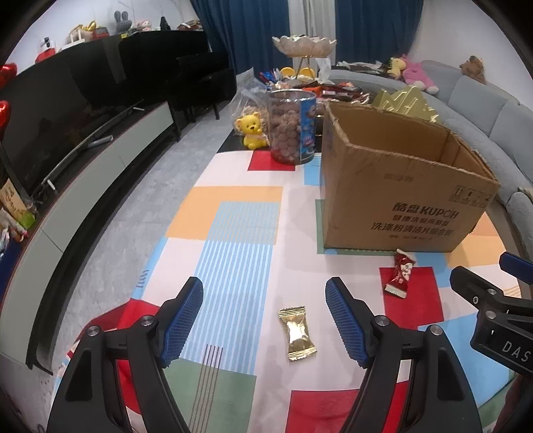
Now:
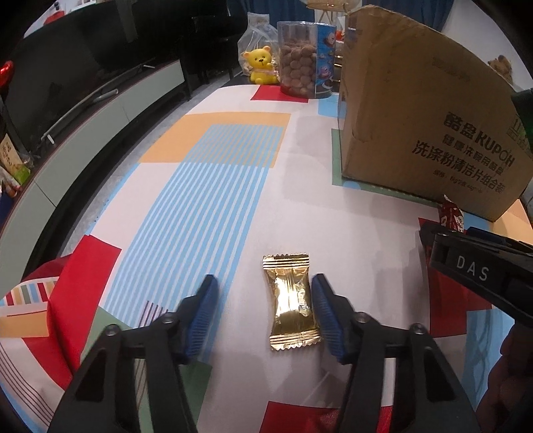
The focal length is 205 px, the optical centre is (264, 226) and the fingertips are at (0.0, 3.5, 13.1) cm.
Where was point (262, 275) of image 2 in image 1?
[279, 321]
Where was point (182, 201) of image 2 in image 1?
[215, 274]
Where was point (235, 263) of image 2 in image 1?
[261, 315]
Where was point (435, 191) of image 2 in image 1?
[393, 246]
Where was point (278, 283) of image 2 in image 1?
[288, 325]
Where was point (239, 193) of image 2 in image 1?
[255, 267]
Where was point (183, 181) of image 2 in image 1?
[211, 258]
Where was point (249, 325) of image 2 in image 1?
[275, 349]
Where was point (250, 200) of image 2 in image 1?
[263, 272]
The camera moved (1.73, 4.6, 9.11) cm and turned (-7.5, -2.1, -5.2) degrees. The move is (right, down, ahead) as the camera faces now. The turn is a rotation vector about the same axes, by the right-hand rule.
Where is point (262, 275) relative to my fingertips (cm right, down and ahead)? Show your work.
Same point in image 1: (279, 321)
Lens distortion: small
Corrected for the turn = (279, 321) rotated by (7.5, 2.1, 5.2) degrees = (279, 292)
Parallax in x = 279 - 262 = 17 px
Pixels from centre = 279 - 264 = 15 px
Depth = (focal length × move right - pixels from centre × move ahead) / parallax = (205 × 1.73 - 15 × 9.11) / 17 = (354.65 - 136.65) / 17 = 218 / 17 = 12.8 cm
Right of the camera = (x - centre x) × depth / focal length = (262 - 264) × 12.8 / 205 = -0.1 cm
Down from the camera = (y - centre y) × depth / focal length = (275 - 226) × 12.8 / 205 = 3.1 cm
From the fingertips = (right, down, depth) - fingertips = (-0.1, 3.1, 12.8) - (0.0, 3.5, 13.1) = (-0.1, -0.4, -0.3) cm
Is that point where the fingertips would close? yes
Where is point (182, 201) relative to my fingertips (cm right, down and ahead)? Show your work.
Same point in image 1: (215, 274)
Lens distortion: too large to triangulate
Estimated depth ≈ 17.7 cm
Right of the camera ≈ -7.5 cm
Down from the camera ≈ -2.3 cm
From the fingertips = (right, down, depth) - fingertips = (-7.5, -2.3, 17.7) - (0.0, 3.5, 13.1) = (-7.5, -5.8, 4.6) cm
Is that point where the fingertips would close? no
